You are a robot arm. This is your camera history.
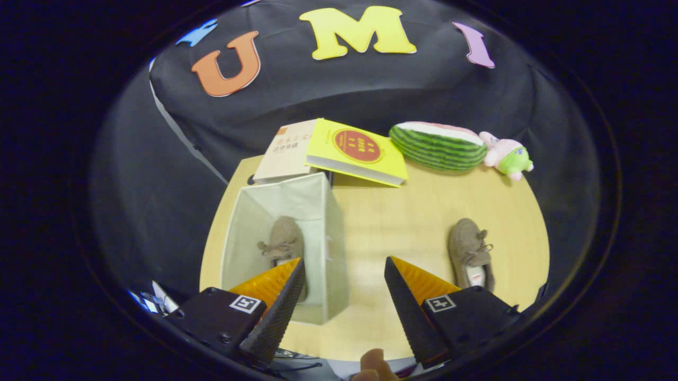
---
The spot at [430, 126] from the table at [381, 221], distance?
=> 0.314 m
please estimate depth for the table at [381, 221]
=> 0.395 m
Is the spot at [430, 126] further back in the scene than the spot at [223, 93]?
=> No
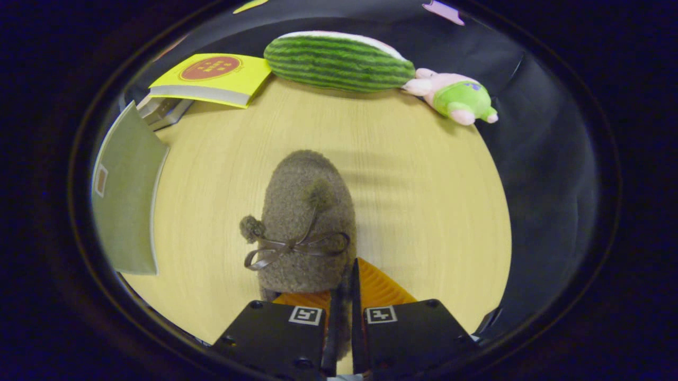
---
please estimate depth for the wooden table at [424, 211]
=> 0.205 m
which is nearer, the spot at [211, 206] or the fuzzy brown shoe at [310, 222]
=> The fuzzy brown shoe at [310, 222]
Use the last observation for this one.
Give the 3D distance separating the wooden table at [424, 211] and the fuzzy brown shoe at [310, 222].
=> 0.156 m
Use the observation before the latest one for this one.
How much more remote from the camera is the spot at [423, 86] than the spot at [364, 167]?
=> 0.063 m
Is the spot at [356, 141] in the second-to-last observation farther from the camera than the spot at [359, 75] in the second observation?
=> Yes
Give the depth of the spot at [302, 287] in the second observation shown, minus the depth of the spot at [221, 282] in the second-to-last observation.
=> -0.096 m
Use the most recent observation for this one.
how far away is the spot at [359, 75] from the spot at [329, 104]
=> 0.083 m
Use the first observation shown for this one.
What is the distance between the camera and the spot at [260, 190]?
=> 0.319 m
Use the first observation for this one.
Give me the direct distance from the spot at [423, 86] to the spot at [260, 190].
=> 0.649 m
